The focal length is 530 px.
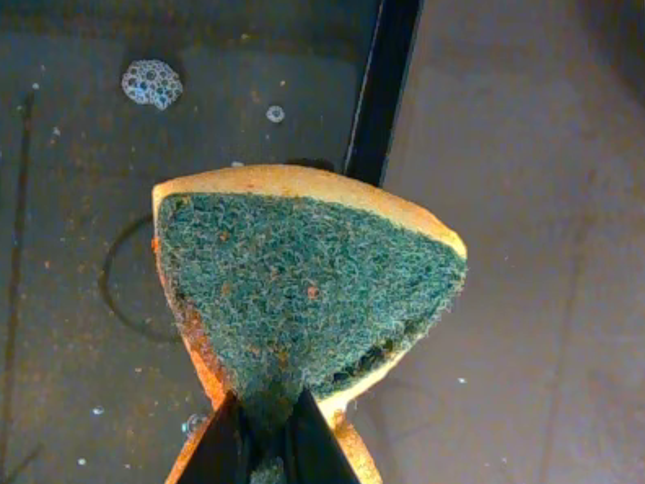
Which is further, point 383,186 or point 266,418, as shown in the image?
point 383,186

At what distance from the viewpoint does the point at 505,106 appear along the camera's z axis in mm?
182

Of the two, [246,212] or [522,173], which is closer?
[246,212]

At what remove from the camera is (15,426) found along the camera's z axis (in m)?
0.186

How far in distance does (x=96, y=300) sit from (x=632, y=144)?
7.55 inches

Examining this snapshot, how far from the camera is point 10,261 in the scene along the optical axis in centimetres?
18.0

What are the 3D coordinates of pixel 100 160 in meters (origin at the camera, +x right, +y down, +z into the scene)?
(-0.078, -0.028, 0.178)

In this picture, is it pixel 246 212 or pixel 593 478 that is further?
pixel 593 478

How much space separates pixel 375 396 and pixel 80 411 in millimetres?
107

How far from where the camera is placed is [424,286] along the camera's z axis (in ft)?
0.303

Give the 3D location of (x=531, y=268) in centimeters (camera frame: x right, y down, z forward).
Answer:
(7.1, 0.9, 18.8)

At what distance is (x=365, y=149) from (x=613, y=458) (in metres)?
0.139

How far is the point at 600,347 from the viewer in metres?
0.192

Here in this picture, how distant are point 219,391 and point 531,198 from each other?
0.138m

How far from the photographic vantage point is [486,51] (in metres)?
0.180

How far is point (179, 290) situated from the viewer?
0.087 metres

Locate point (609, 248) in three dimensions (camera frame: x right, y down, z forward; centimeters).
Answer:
(9.7, 0.2, 18.8)

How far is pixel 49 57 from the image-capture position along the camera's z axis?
0.173 metres

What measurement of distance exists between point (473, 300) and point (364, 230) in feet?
0.365

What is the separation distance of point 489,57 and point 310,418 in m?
0.147

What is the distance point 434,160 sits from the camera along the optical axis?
183 millimetres
